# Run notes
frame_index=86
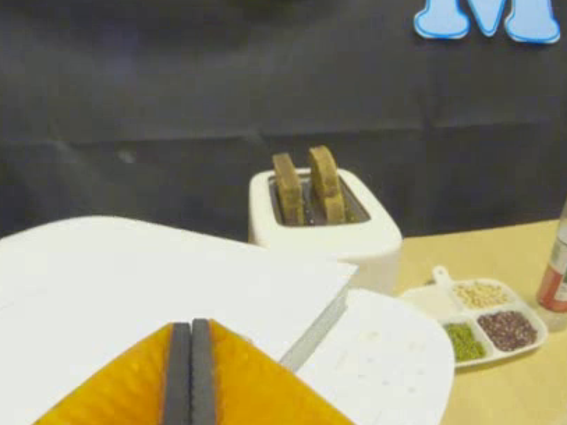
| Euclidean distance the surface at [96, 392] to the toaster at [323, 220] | 35.9 centimetres |
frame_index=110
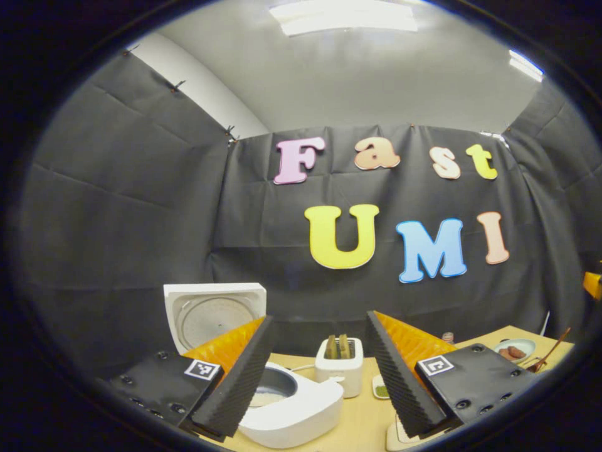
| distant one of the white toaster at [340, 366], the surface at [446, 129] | The surface at [446, 129] |
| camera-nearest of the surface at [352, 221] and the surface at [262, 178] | The surface at [352, 221] |
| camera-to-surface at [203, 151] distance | 105.2 centimetres |
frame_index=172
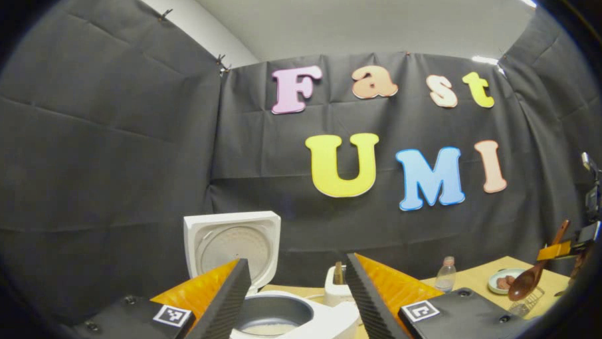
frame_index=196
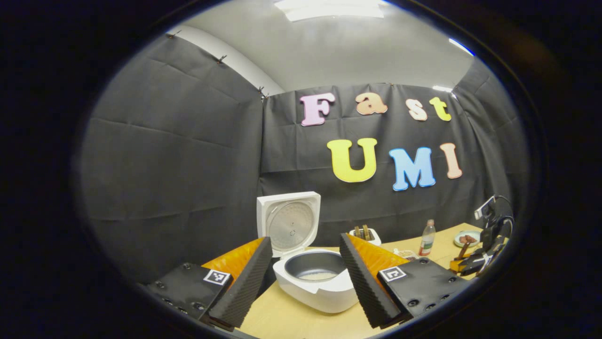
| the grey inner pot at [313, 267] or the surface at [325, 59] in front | The grey inner pot at [313, 267] |
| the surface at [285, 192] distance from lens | 108.0 centimetres |
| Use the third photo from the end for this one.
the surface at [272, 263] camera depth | 95.9 centimetres |
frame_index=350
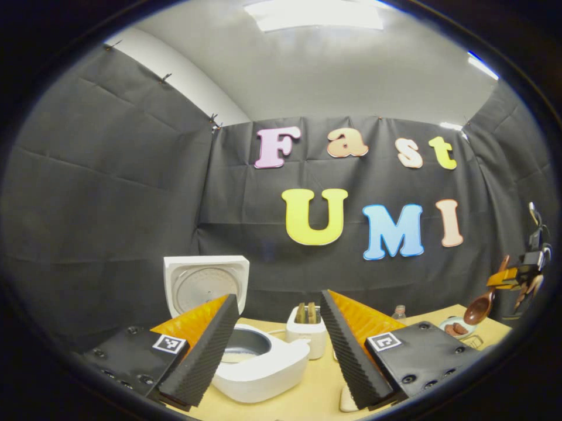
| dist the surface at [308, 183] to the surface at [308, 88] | 211.8 centimetres |
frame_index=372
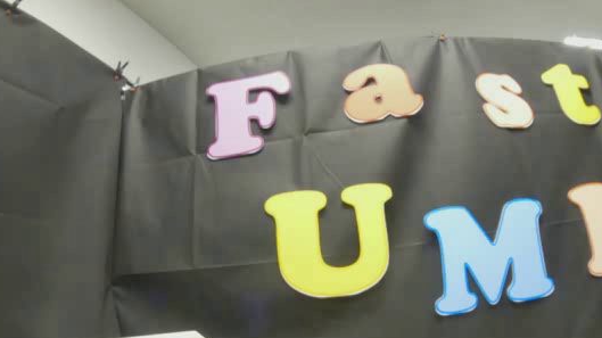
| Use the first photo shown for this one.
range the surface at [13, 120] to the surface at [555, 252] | 88.8 centimetres |
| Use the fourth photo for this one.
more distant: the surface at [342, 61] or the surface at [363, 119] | The surface at [342, 61] |
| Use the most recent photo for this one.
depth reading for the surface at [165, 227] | 108.4 centimetres |
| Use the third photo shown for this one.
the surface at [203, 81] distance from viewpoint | 110.4 centimetres |
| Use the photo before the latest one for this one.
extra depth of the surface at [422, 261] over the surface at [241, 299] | 20.7 centimetres |
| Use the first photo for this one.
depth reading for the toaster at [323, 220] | 44.9 centimetres |
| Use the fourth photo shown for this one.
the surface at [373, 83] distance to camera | 103.7 centimetres |
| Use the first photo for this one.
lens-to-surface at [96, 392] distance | 10.5 centimetres |
